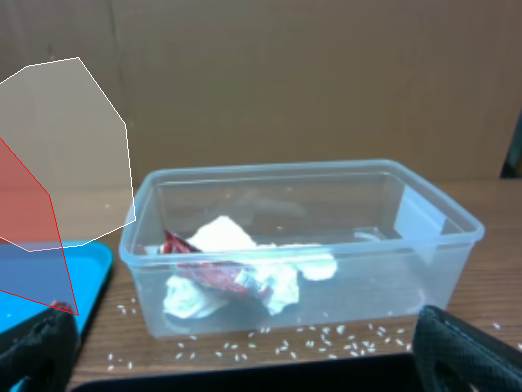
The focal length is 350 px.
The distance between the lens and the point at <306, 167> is 45 centimeters.
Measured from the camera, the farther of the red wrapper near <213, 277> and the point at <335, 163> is the point at <335, 163>.
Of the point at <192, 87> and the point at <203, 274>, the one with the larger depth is the point at <192, 87>.
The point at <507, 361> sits 7 centimeters from the camera.
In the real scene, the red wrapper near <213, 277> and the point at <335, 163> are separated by 24 centimeters, point to point.
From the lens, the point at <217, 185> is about 44 centimeters away.
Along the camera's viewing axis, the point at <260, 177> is 44 centimeters out.
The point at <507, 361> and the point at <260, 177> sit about 38 centimeters from each other.
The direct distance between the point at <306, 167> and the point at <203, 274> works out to 22 centimeters.
